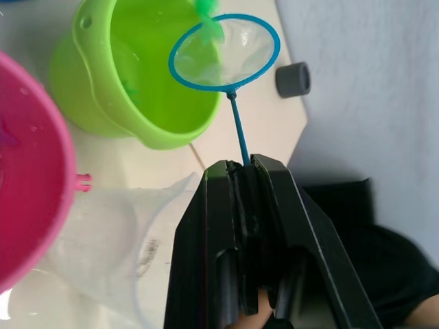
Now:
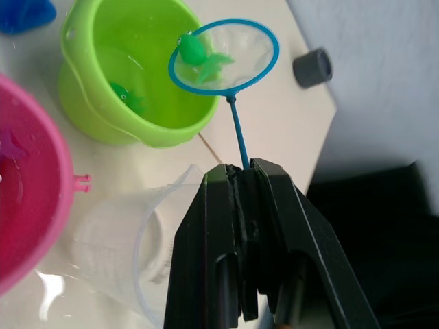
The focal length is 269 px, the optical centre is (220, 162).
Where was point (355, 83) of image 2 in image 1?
[328, 99]
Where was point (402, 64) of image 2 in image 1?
[371, 89]
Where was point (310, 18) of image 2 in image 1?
[296, 32]
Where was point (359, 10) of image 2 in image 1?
[340, 33]
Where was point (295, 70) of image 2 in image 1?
[277, 81]
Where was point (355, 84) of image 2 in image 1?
[327, 101]
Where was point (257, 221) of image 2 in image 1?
on the gripper
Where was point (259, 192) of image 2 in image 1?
on the gripper
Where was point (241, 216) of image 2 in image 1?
on the gripper
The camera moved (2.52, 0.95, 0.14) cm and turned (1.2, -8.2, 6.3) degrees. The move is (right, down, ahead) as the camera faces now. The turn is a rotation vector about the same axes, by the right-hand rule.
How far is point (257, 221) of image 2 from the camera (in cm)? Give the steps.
Same point in image 1: it moves with the camera, so can't triangulate
Depth by eye ≈ 6.6 cm
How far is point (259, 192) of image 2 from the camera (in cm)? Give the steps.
Same point in image 1: it moves with the camera, so can't triangulate
Depth by eye ≈ 7.3 cm
